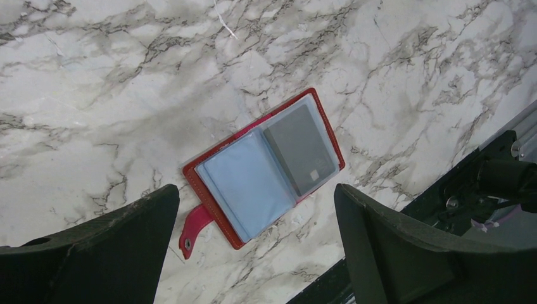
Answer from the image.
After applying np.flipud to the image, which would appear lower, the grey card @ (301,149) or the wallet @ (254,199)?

the grey card

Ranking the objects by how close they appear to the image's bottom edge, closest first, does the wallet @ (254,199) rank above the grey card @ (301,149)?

yes

